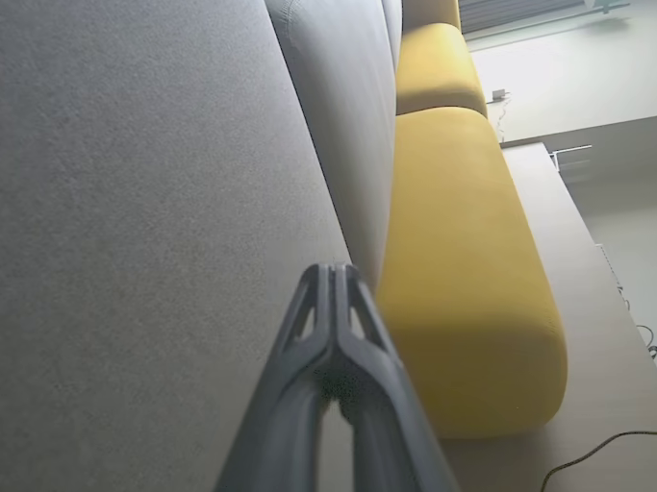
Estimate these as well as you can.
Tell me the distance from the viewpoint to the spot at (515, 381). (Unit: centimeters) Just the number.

89.3

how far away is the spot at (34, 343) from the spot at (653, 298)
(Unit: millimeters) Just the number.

1865

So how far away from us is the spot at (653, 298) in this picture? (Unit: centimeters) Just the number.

158.9

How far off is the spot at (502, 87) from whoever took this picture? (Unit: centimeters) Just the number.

251.3

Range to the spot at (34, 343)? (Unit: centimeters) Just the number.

16.0

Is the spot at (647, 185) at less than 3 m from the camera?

Yep.

